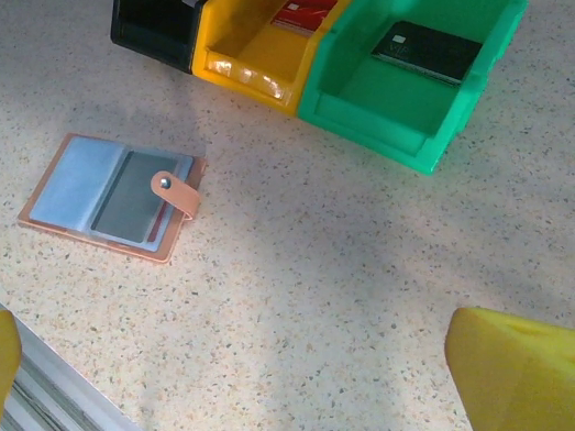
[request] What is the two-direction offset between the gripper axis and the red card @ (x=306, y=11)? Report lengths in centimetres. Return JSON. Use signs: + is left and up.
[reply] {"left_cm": -8.6, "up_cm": 2.1}
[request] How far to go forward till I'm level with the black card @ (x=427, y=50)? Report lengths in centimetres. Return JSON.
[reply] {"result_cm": 35.6}
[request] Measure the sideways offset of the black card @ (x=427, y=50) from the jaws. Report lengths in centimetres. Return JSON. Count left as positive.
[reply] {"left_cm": -19.3}
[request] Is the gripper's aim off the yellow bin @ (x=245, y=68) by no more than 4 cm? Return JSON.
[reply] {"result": true}
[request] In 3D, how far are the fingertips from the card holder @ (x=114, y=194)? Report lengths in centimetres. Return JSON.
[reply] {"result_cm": 32.0}
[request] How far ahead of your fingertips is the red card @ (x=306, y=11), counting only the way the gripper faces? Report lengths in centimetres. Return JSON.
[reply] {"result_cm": 43.4}
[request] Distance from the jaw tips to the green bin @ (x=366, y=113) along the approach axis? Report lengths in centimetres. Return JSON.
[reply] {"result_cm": 26.1}
